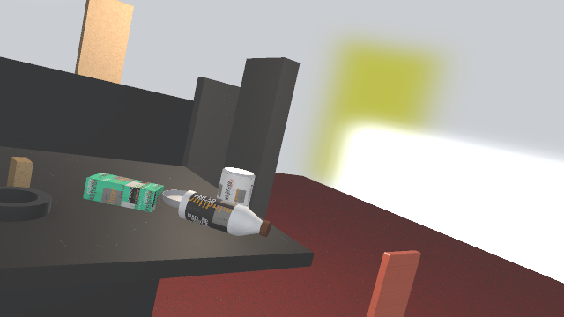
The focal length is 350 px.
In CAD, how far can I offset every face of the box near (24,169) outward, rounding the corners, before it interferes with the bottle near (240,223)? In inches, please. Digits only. 10.5
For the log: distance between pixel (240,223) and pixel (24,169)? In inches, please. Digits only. 15.7
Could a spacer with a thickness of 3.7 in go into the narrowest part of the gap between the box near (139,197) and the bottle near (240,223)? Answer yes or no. No
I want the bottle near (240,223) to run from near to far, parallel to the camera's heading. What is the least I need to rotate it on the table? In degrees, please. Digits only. 76
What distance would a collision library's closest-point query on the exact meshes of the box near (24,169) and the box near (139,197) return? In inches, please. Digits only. 3.6
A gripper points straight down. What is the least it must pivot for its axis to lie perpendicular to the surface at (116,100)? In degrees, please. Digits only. 90
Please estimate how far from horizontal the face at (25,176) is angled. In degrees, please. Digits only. 90
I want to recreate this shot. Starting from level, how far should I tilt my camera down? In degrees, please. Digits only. 6
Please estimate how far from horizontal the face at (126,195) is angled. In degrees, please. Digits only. 90
